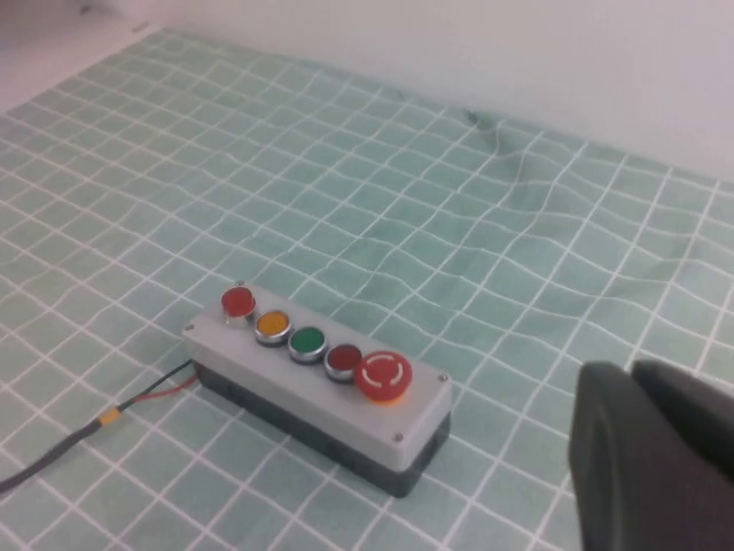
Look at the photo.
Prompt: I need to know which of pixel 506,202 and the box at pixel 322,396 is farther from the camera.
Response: Pixel 506,202.

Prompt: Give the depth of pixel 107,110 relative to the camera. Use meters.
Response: 0.939 m.

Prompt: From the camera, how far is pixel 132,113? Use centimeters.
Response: 92.9 cm.

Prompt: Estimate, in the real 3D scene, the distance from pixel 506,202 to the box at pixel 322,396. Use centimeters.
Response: 34.8 cm.

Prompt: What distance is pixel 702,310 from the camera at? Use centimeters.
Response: 59.7 cm.

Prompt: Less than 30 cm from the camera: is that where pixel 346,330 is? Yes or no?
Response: No.

